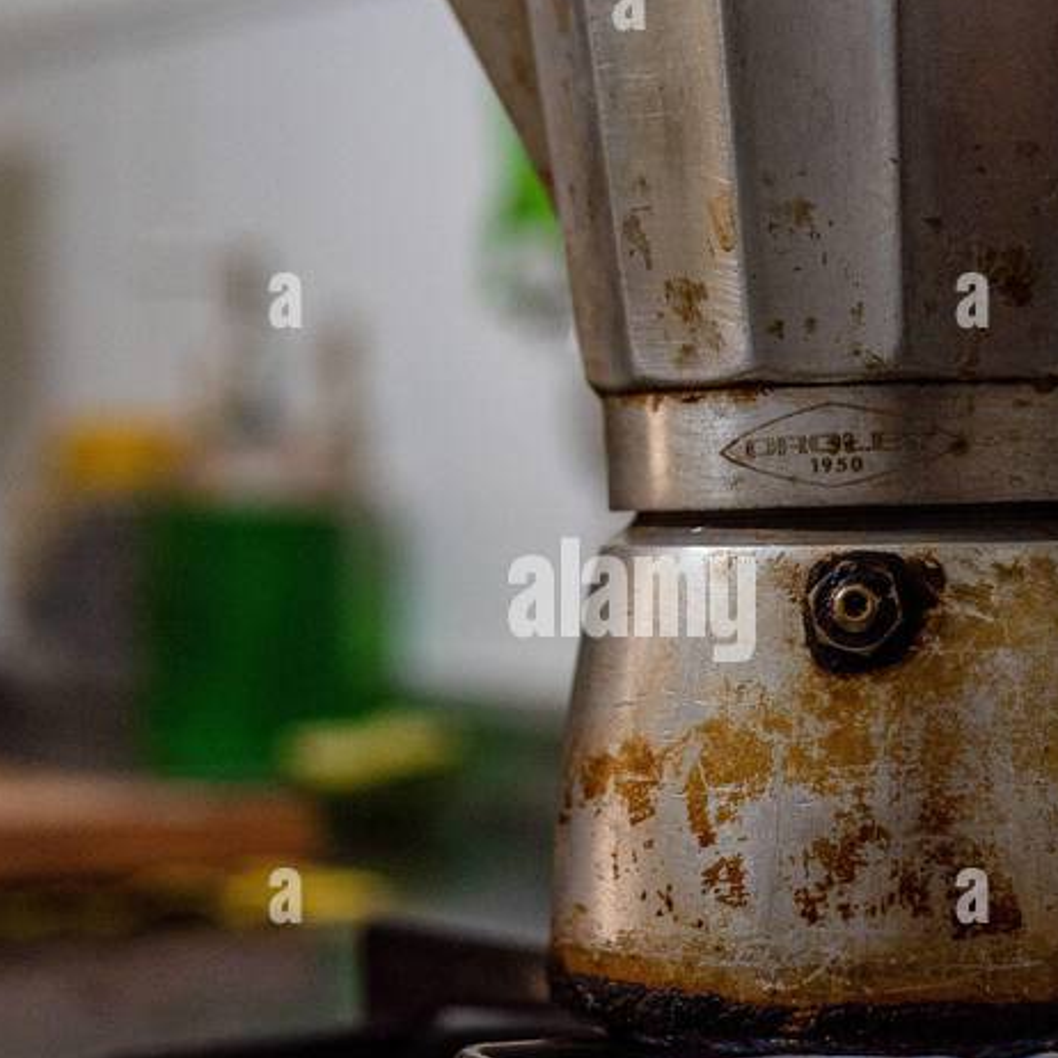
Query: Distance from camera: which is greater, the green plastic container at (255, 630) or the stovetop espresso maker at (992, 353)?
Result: The green plastic container is the more distant one.
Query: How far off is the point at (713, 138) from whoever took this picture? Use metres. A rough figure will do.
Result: That's 0.56 metres.
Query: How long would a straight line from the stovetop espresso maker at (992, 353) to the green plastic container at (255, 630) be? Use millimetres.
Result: I'd say 809 millimetres.
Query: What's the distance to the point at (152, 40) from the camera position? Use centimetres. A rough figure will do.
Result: It's roughly 157 centimetres from the lens.
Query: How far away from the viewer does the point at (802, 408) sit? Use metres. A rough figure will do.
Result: I'd say 0.56 metres.
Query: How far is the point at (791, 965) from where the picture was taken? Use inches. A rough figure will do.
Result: The depth is 22 inches.
